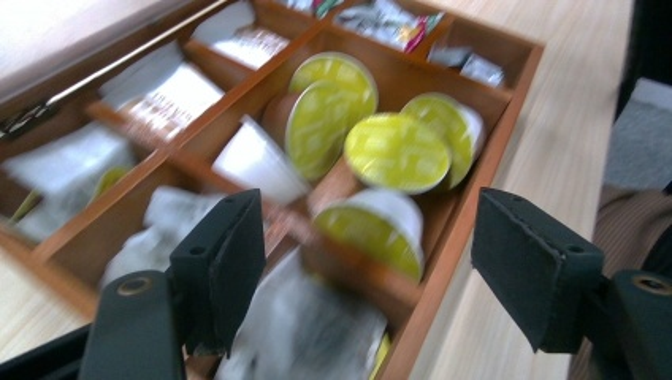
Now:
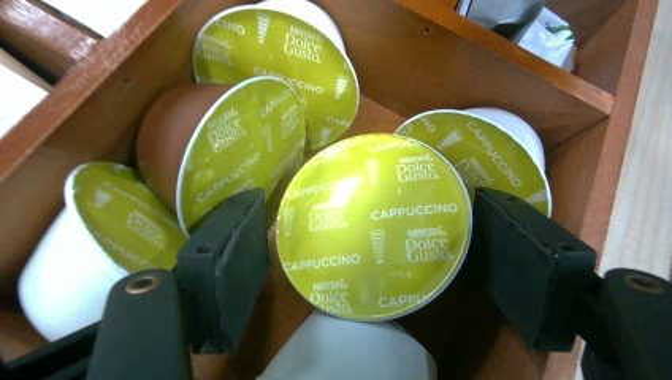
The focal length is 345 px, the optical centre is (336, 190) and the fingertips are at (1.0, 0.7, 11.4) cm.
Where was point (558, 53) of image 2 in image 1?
[483, 76]
